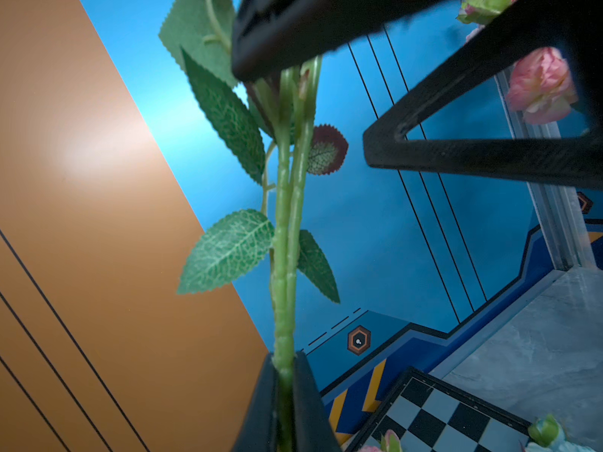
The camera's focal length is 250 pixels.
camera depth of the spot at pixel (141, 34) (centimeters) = 31.2
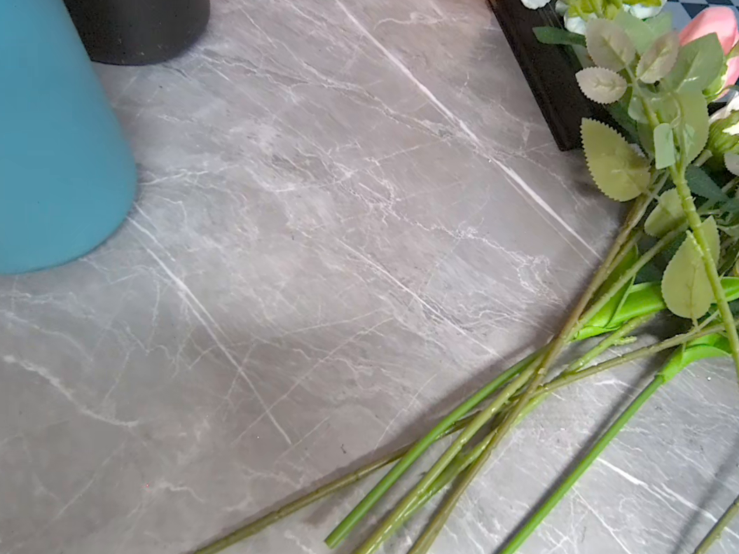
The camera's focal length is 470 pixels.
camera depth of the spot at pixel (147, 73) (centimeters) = 31.4
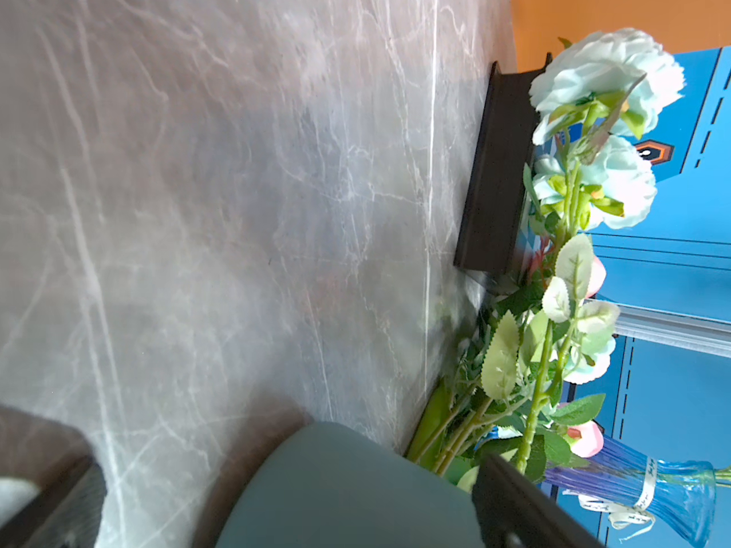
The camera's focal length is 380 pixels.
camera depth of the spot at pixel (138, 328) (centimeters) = 9.2
